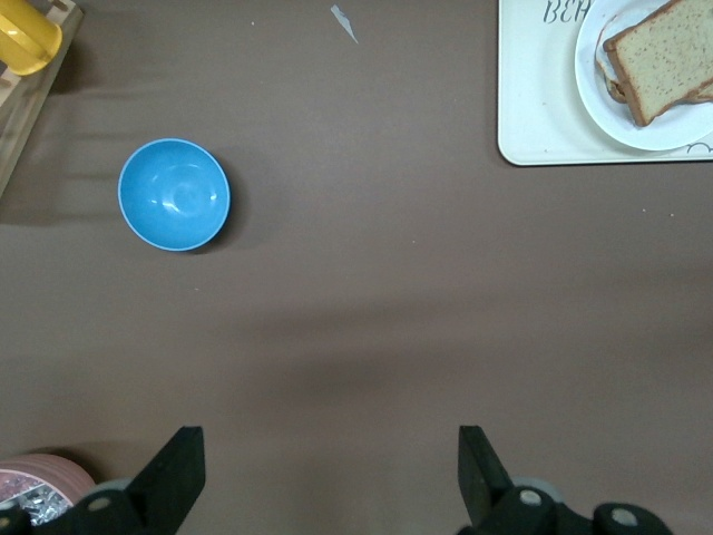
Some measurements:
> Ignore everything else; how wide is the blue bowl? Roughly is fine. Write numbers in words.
five inches
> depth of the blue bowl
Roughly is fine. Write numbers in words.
twenty-two inches
